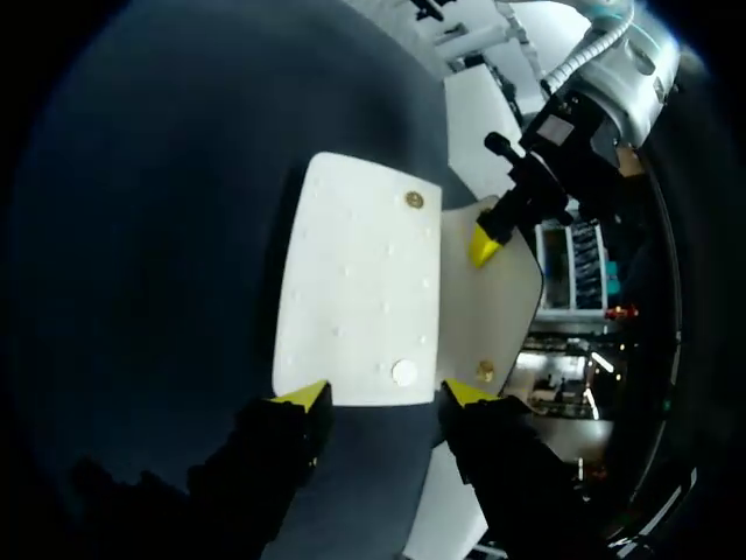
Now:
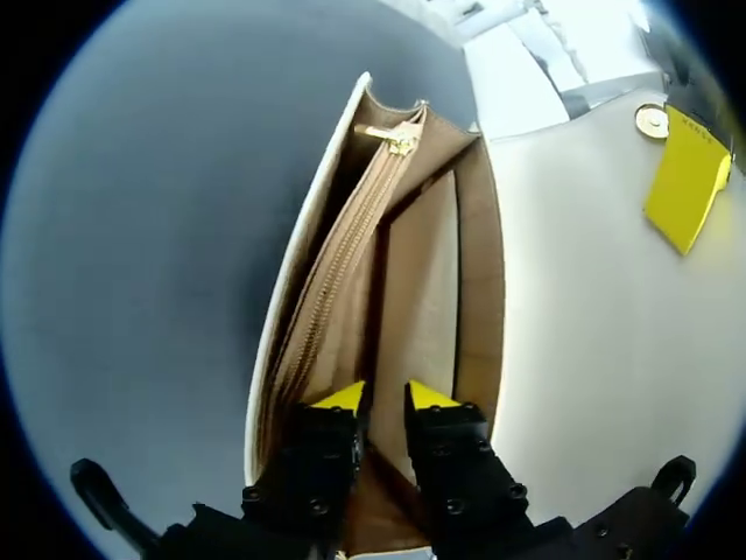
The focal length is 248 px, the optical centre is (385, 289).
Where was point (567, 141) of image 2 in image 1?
hidden
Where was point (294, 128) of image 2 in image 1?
hidden
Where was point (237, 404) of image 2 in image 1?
hidden
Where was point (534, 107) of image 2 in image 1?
hidden
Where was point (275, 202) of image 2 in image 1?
hidden
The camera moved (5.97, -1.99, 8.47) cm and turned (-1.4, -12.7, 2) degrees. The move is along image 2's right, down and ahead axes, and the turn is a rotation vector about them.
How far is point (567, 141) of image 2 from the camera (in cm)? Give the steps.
Match in image 1: hidden, so can't triangulate
Depth ≈ 25.1 cm
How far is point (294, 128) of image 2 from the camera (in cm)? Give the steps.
Match in image 1: hidden, so can't triangulate
Depth ≈ 16.4 cm
